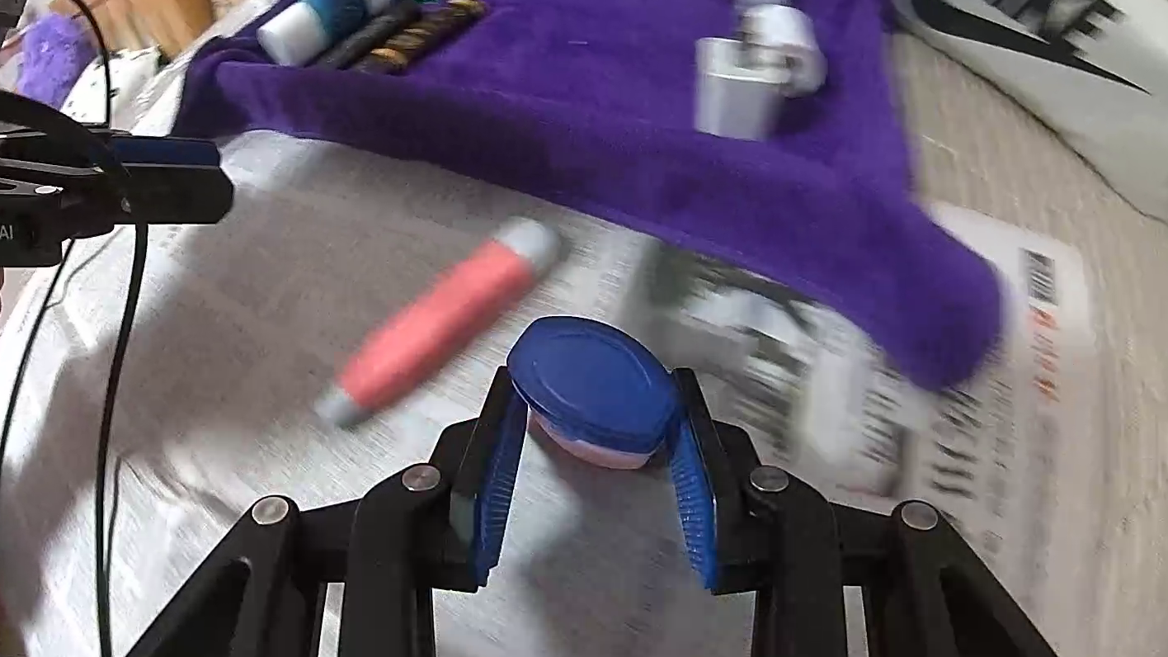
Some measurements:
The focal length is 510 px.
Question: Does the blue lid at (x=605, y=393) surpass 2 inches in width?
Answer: no

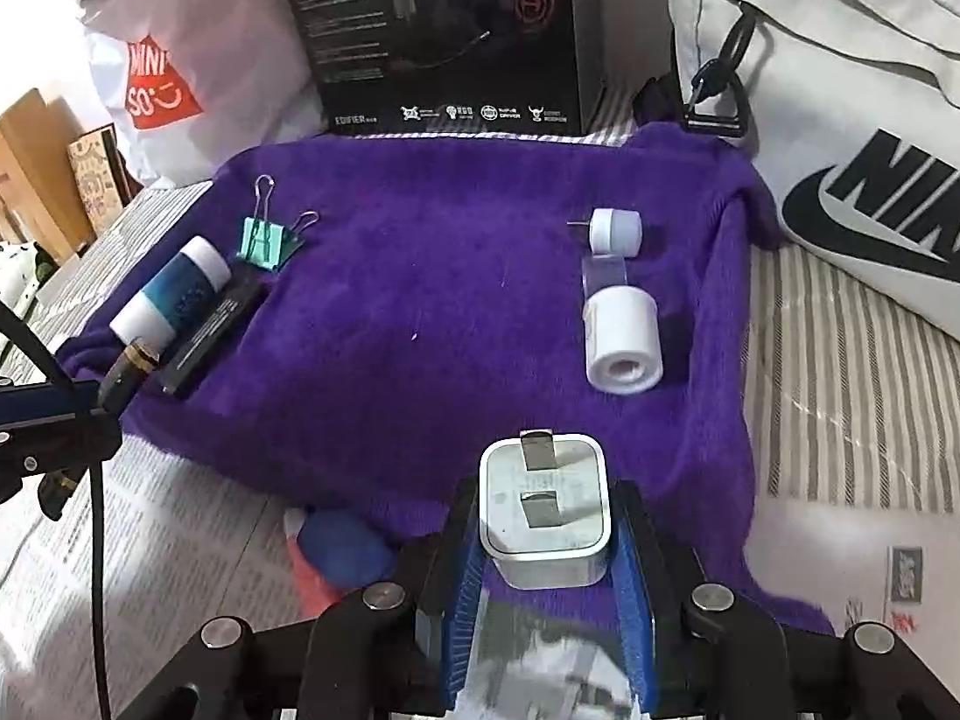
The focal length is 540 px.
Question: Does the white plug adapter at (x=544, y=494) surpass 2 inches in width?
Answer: no

